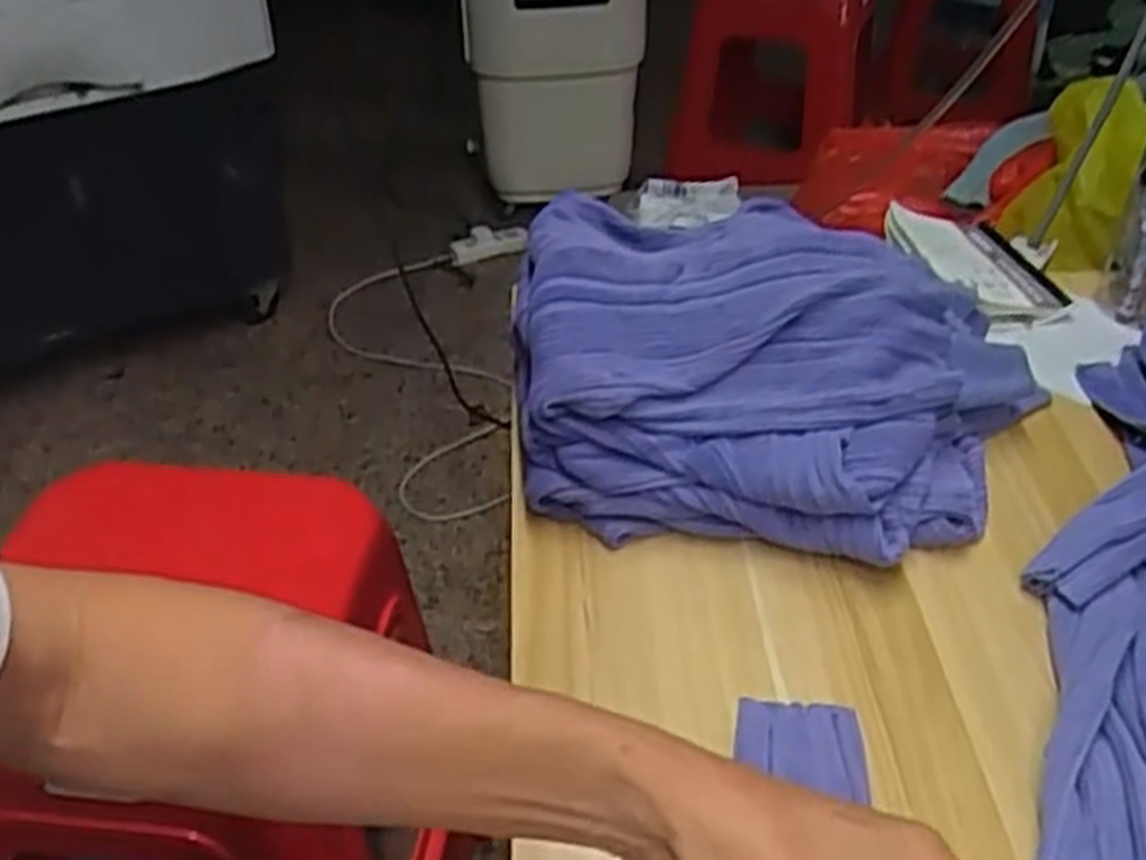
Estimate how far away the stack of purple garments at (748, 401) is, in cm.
72.8
